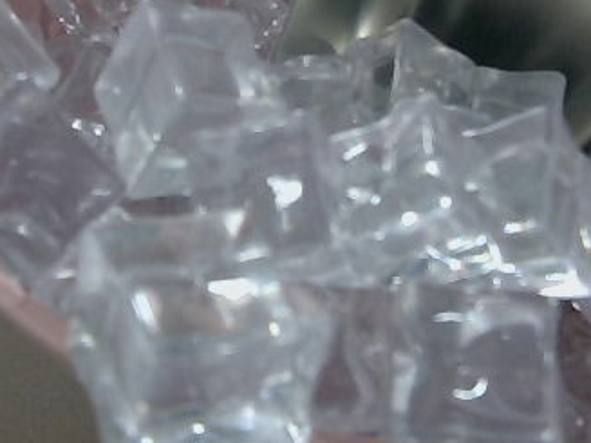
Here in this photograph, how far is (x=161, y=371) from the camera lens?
4.00 inches

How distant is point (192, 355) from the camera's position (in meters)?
0.10

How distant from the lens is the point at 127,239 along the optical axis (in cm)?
10.4

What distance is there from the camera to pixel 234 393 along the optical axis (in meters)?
0.10

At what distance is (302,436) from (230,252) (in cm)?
2.3

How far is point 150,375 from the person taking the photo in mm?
102

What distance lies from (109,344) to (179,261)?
0.01m

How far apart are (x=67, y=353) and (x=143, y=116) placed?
0.122 feet

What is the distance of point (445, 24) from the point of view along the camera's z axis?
19.0 cm

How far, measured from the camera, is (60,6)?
0.669 ft

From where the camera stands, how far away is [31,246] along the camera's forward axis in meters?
0.14

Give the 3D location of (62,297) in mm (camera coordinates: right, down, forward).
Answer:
(-32, 10, 119)

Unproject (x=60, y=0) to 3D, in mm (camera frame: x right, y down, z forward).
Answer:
(-58, -54, 204)

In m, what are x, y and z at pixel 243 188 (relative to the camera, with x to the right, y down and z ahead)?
(-0.007, -0.004, 0.110)

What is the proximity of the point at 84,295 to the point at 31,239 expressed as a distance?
3.4 centimetres

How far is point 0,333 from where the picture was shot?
21.9 cm

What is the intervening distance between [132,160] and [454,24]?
95mm
